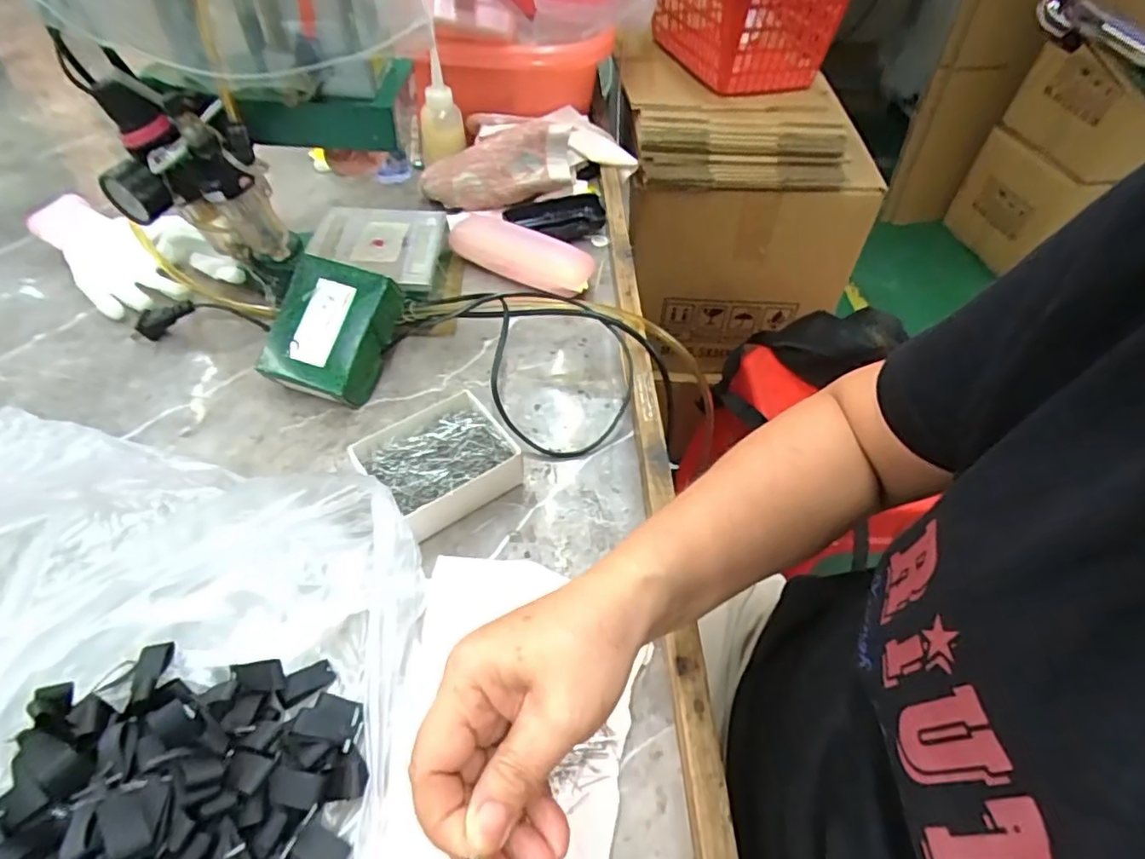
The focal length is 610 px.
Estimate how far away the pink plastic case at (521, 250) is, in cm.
61.6
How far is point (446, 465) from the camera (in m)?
0.424
